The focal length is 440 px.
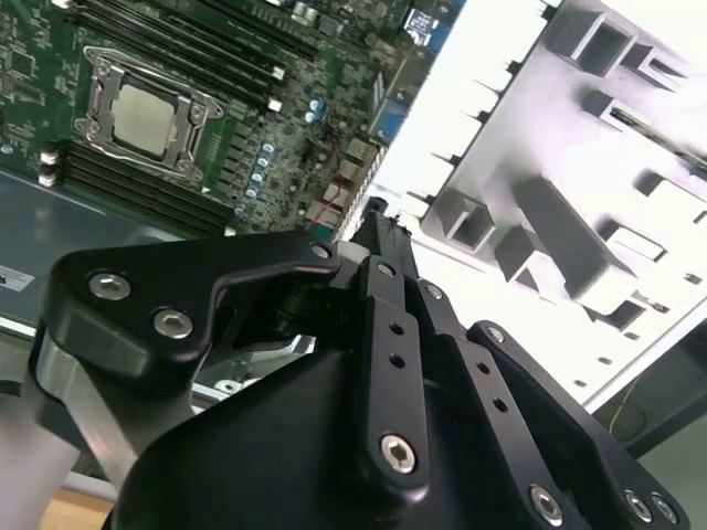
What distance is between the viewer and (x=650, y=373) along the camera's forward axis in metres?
1.556

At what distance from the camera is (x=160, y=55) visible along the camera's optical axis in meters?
0.305

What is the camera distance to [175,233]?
1.257 ft

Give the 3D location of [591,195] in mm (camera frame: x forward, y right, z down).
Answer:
(362, 200, -56)

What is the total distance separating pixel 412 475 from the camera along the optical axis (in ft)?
0.203

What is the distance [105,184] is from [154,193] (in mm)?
40

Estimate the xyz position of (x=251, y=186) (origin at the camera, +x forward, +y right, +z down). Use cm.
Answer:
(35.6, -8.2, -6.2)

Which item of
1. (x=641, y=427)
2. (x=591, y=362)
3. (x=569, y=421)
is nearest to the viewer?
(x=569, y=421)

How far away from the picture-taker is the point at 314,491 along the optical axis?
2.37 inches

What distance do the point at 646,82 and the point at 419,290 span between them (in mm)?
306

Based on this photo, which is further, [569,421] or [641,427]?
[641,427]

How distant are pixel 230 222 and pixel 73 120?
14.1 centimetres

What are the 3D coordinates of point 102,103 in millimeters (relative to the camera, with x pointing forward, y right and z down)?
(322, -185, -118)

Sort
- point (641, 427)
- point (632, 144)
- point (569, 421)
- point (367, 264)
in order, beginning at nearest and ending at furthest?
1. point (569, 421)
2. point (367, 264)
3. point (632, 144)
4. point (641, 427)

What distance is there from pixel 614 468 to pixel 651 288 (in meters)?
0.410

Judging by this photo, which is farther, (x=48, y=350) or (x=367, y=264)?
(x=367, y=264)

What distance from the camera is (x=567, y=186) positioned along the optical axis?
0.359 meters

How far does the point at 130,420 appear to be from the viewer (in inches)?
2.58

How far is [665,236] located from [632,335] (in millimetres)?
124

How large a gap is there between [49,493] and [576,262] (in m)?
0.478

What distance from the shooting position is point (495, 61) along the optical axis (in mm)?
318

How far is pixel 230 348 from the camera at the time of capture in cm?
10.0

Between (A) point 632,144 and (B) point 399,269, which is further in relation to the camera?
(A) point 632,144
